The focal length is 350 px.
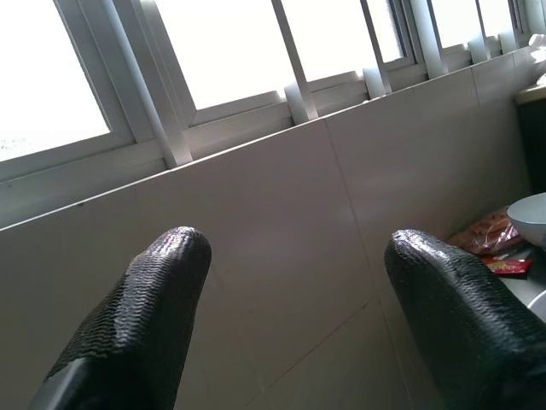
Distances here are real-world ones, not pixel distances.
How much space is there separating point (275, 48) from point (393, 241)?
1.426ft

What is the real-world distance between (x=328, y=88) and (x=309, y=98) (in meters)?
0.083

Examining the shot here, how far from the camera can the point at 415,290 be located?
84 mm

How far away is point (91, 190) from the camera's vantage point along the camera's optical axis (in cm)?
34.4

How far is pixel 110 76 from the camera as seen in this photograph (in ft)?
1.185

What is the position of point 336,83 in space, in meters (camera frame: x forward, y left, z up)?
(0.556, -0.098, 0.193)

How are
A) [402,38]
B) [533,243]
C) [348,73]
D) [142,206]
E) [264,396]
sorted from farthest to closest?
[402,38] → [348,73] → [533,243] → [264,396] → [142,206]

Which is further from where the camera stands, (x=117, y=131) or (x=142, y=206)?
(x=117, y=131)

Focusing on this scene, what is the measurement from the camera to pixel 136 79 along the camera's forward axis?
0.361m

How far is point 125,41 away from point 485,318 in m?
0.386

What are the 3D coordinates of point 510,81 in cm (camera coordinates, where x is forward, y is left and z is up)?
(75.7, -51.8, 26.8)

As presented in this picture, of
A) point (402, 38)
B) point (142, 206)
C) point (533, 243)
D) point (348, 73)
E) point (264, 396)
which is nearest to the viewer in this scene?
point (142, 206)

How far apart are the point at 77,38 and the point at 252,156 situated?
8.39 inches

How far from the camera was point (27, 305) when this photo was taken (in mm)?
245

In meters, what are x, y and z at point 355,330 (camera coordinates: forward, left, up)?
(0.437, -0.101, -0.160)

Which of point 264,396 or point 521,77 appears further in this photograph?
point 521,77

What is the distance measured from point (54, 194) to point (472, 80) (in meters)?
0.705

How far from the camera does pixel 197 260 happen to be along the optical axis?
94 mm

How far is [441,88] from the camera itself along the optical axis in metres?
0.581

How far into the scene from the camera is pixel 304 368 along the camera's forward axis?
387mm

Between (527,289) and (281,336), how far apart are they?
0.921ft

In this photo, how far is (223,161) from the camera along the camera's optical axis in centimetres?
33.8

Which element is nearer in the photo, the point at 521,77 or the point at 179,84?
the point at 179,84
